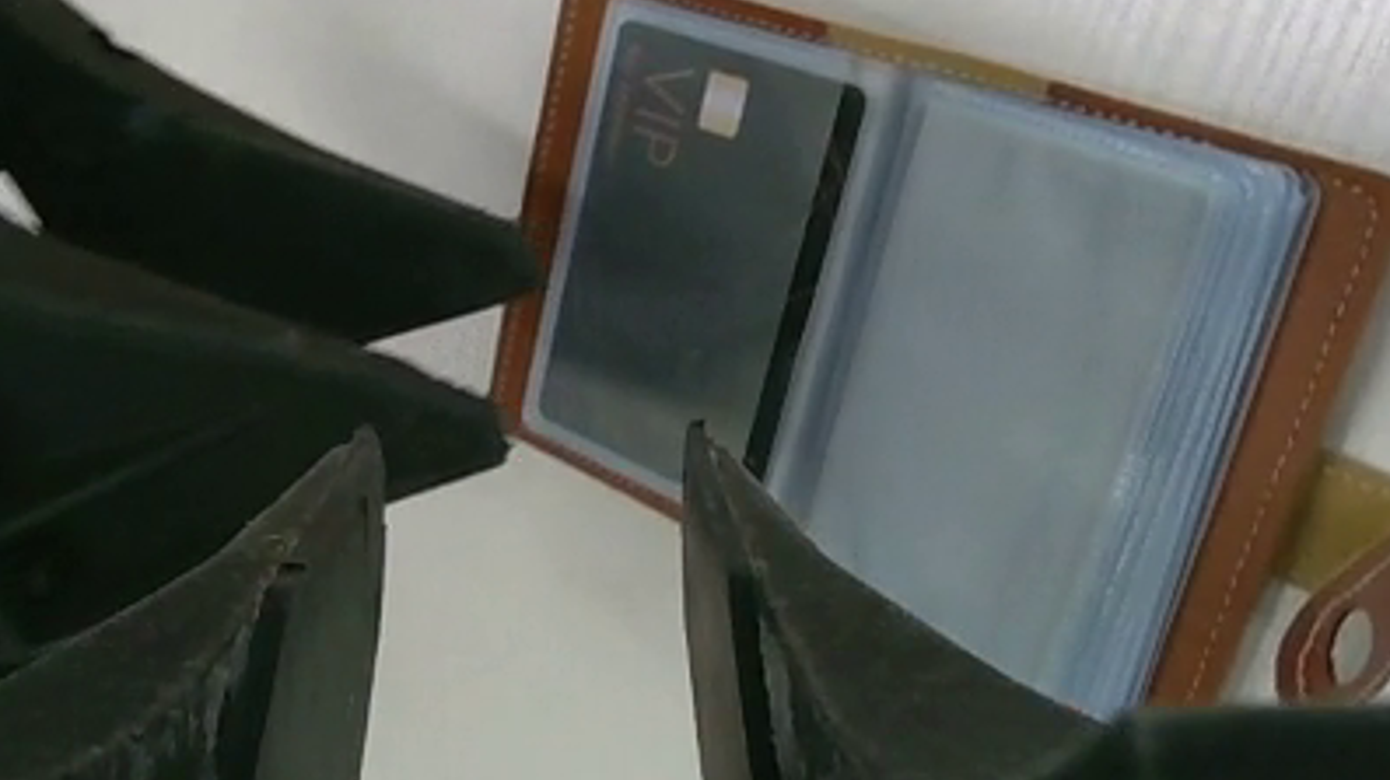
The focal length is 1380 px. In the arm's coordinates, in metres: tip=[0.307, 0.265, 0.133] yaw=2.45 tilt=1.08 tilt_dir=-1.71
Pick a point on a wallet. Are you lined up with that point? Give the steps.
Wallet: pixel (1024, 330)
Going straight down, the gripper lands at: (1010, 399)
Offset right in the image ~ 0.002 m
Offset up in the image ~ 0.011 m
Image right, in the arm's axes = (cos(yaw), sin(yaw)) = (cos(2.45), sin(2.45)) = (-0.770, 0.638)
Image up, in the arm's axes = (-sin(yaw), cos(yaw)) = (-0.638, -0.770)
Move = offset right * image right + offset up * image up = 0.002 * (-0.770, 0.638) + 0.011 * (-0.638, -0.770) = (-0.009, -0.007) m
Target = tip + move = (0.307, 0.265) + (-0.009, -0.007) = (0.298, 0.258) m
Length of the move = sqrt((-0.009)**2 + (-0.007)**2) = 0.011 m
Lined up (within 0.02 m)? 0.011 < 0.02, so yes
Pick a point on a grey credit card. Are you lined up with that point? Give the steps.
Grey credit card: pixel (723, 148)
Going straight down, the gripper lands at: (1010, 399)
Offset right in the image ~ -0.058 m
Offset up in the image ~ 0.045 m
Image right, in the arm's axes = (cos(yaw), sin(yaw)) = (cos(2.45), sin(2.45)) = (-0.770, 0.638)
Image up, in the arm's axes = (-sin(yaw), cos(yaw)) = (-0.638, -0.770)
Move = offset right * image right + offset up * image up = -0.058 * (-0.770, 0.638) + 0.045 * (-0.638, -0.770) = (0.016, -0.072) m
Target = tip + move = (0.307, 0.265) + (0.016, -0.072) = (0.323, 0.193) m
Length of the move = sqrt(0.016**2 + (-0.072)**2) = 0.074 m
Lined up (within 0.02 m)? 0.074 >= 0.02, so no
